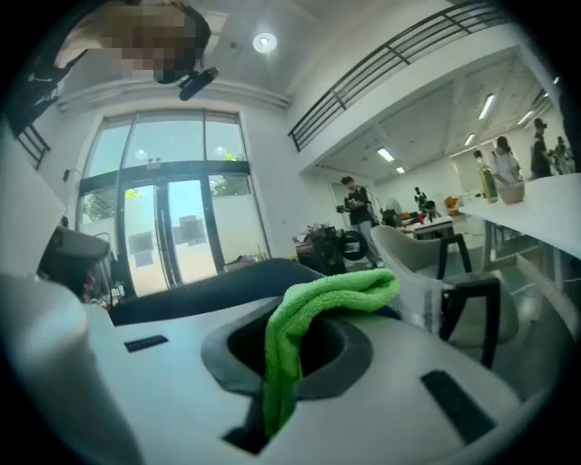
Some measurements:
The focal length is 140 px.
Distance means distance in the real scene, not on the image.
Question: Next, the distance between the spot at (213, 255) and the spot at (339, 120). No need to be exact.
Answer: 3.2 meters

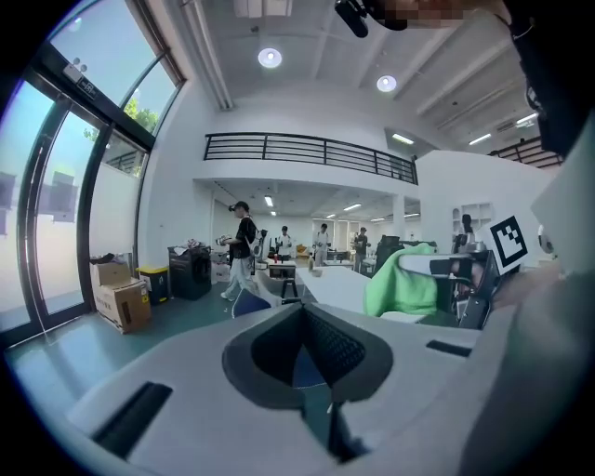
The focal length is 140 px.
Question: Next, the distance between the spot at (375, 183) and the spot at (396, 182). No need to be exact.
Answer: 0.8 meters

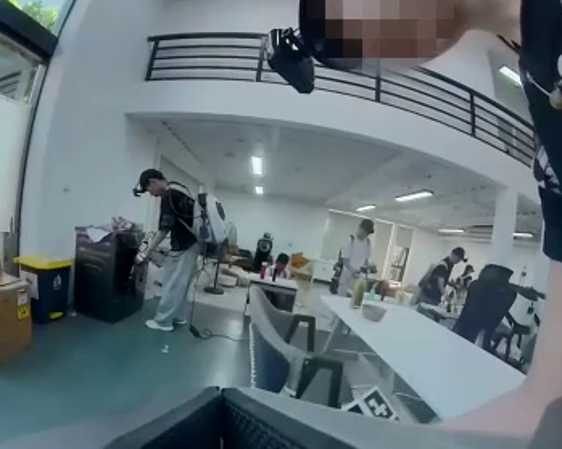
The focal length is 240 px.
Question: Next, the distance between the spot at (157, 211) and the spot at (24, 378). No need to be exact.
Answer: 3.4 meters

